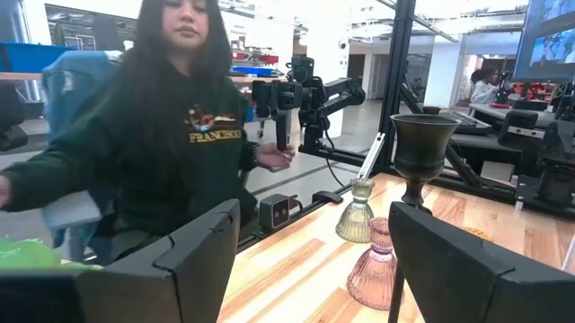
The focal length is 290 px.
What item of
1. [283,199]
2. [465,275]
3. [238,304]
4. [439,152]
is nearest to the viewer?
[465,275]

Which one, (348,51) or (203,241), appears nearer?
(203,241)

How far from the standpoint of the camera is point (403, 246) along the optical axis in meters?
0.09

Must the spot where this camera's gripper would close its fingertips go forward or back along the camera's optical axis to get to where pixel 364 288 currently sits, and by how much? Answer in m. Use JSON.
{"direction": "forward", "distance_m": 0.232}

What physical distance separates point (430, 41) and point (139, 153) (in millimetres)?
4314

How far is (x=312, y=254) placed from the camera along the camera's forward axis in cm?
42.2

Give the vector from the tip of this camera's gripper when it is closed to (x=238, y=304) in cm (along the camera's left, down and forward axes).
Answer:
(6.6, 13.6, 21.5)

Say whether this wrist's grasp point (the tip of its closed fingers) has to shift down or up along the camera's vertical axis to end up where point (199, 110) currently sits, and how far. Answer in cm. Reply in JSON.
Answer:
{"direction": "up", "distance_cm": 13.8}

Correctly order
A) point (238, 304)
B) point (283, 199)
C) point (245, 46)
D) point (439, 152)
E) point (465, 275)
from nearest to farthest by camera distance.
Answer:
point (465, 275)
point (439, 152)
point (238, 304)
point (283, 199)
point (245, 46)

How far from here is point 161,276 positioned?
0.184 feet

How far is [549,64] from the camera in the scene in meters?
1.05

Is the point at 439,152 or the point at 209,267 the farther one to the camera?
the point at 439,152

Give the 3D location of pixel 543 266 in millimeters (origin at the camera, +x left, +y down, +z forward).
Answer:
(-53, 21, 61)

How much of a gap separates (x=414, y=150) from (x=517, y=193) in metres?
0.65

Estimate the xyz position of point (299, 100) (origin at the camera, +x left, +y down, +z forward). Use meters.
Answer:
(-0.030, -0.179, 0.803)

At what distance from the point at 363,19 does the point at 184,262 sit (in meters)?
4.47

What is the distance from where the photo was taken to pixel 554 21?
1037 millimetres

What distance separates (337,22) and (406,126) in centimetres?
413.4

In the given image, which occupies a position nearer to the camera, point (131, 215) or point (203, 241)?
point (203, 241)

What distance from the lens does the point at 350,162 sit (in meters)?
0.86

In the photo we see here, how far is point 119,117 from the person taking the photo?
1.819ft

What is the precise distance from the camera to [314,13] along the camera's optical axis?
3.76m

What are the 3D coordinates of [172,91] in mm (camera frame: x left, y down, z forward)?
(239, -153, 604)

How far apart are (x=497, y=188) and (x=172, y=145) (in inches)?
28.32

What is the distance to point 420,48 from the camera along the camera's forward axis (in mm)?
3966

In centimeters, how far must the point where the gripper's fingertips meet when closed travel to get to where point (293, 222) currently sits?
40.6

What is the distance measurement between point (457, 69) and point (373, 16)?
132.4 centimetres
